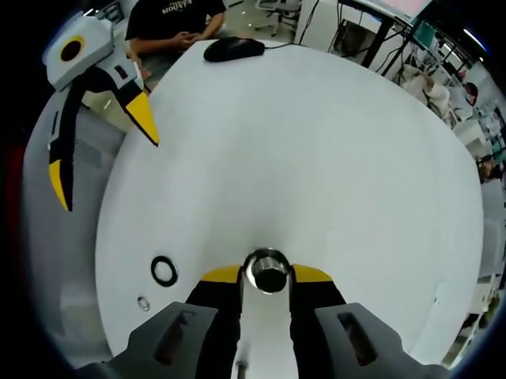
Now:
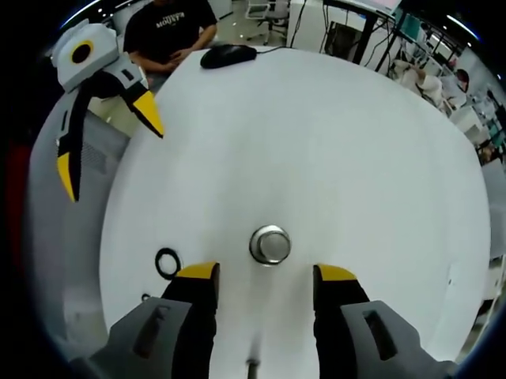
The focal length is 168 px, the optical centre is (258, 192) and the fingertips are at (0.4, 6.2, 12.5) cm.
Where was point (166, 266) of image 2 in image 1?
[162, 273]
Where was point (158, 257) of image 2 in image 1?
[154, 264]
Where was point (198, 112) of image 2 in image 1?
[197, 111]
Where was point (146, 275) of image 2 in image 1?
[142, 281]
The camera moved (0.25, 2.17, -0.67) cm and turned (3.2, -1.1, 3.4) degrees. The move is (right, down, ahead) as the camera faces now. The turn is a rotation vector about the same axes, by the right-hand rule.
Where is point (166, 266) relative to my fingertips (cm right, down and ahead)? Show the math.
In image 1: (162, 273)
Lens distortion: too large to triangulate
Depth ≈ 14.9 cm
Right of the camera ≈ -10.0 cm
Down from the camera ≈ 7.9 cm
From the fingertips = (right, down, depth) - fingertips = (-10.0, 7.9, 14.9) - (0.4, 6.2, 12.5) = (-10.4, 1.7, 2.4) cm
Between the fingers? no
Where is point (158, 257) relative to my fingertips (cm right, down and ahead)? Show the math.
In image 1: (154, 264)
Lens distortion: too large to triangulate
Depth ≈ 15.0 cm
Right of the camera ≈ -10.9 cm
Down from the camera ≈ 7.0 cm
From the fingertips = (right, down, depth) - fingertips = (-10.9, 7.0, 15.0) - (0.4, 6.2, 12.5) = (-11.3, 0.8, 2.5) cm
Between the fingers? no
